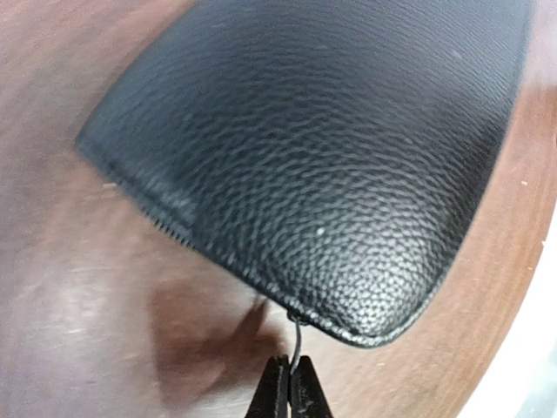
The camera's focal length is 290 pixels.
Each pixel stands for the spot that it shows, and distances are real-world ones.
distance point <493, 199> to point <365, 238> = 120 millimetres.
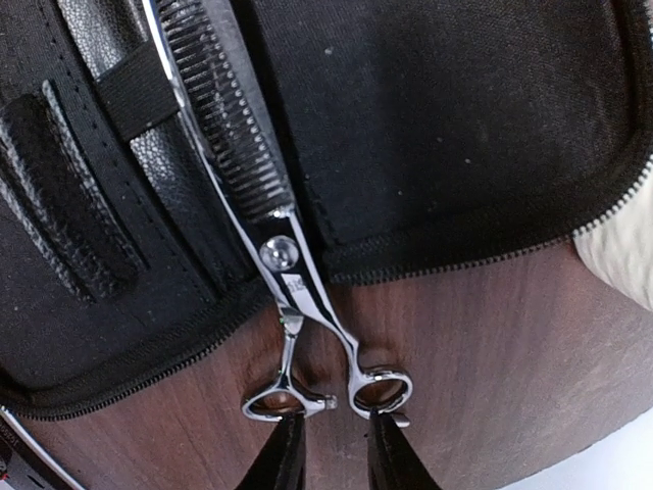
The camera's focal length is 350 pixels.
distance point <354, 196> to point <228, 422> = 101 millimetres.
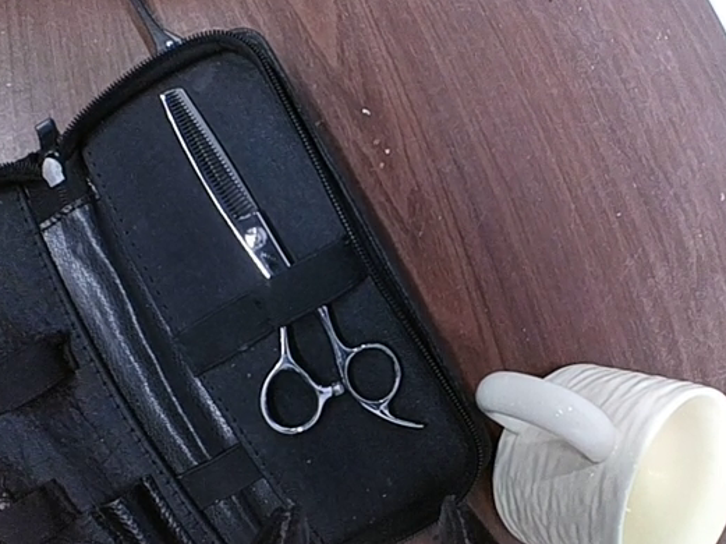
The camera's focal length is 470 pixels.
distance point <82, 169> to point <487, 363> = 200 millimetres.
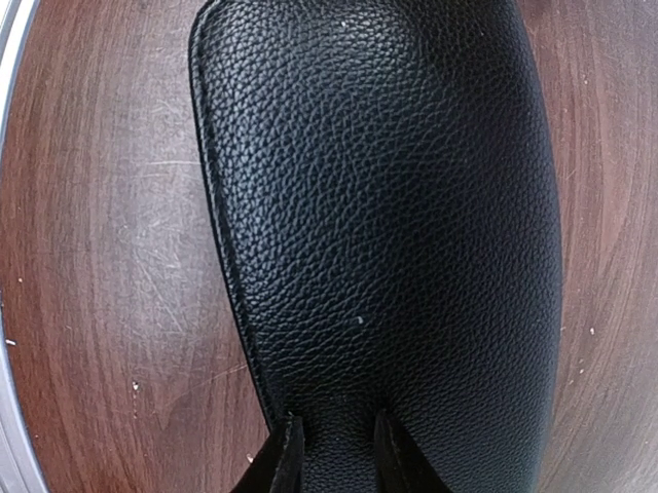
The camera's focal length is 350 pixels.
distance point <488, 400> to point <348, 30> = 115 millimetres.
